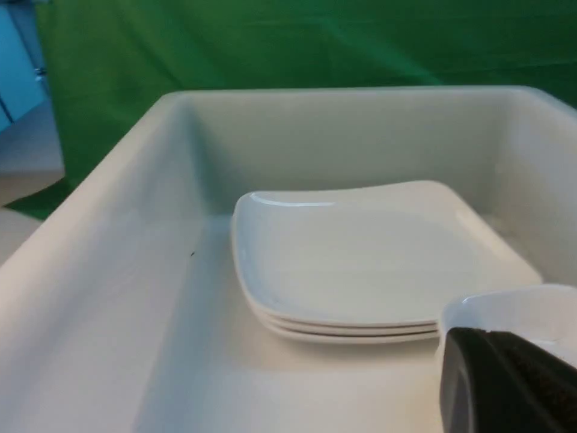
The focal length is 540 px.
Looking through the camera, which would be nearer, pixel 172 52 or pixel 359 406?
pixel 359 406

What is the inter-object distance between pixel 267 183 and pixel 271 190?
11 millimetres

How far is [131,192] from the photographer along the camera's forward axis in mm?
393

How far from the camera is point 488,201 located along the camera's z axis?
613 mm

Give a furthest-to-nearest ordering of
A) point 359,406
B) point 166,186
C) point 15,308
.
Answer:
point 166,186
point 359,406
point 15,308

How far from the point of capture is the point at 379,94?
0.575 metres

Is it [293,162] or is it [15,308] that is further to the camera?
[293,162]

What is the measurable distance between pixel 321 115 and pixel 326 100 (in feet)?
0.055

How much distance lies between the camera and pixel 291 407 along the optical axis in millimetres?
344

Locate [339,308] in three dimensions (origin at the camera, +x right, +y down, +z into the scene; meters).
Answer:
(0.039, 0.071, 0.417)

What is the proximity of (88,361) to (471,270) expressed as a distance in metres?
0.308

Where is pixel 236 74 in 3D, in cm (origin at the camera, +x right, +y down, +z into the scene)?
(-6.0, -16.3, 62.4)

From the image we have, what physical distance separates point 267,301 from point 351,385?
0.293 ft

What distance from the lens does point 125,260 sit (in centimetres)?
37.0

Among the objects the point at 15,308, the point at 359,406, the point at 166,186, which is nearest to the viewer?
the point at 15,308

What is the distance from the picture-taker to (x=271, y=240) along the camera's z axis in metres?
0.508

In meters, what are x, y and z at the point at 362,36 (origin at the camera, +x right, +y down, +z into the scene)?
(0.083, -0.203, 0.616)

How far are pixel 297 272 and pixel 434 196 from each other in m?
0.191

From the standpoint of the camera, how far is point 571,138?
454mm

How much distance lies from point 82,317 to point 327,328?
168mm

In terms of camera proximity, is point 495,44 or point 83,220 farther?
point 495,44

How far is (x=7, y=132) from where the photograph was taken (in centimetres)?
94.1

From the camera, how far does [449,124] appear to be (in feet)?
1.917
